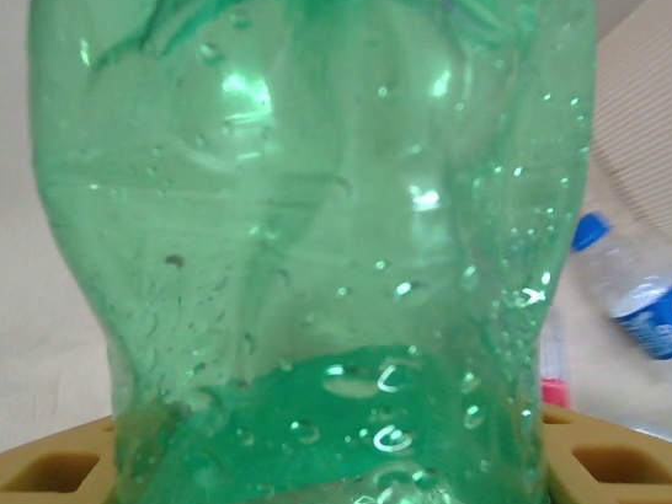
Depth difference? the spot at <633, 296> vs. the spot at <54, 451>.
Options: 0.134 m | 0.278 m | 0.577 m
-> 0.278 m
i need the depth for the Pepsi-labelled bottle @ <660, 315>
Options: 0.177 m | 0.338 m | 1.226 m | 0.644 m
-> 0.338 m
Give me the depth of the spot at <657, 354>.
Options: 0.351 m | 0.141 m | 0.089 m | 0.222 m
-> 0.351 m
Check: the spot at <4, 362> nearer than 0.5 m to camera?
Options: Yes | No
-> Yes
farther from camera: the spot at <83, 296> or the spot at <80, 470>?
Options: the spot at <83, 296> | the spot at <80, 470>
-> the spot at <83, 296>
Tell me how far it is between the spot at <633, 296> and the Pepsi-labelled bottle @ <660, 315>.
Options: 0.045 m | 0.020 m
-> 0.020 m
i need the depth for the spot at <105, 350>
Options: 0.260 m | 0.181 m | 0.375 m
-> 0.260 m
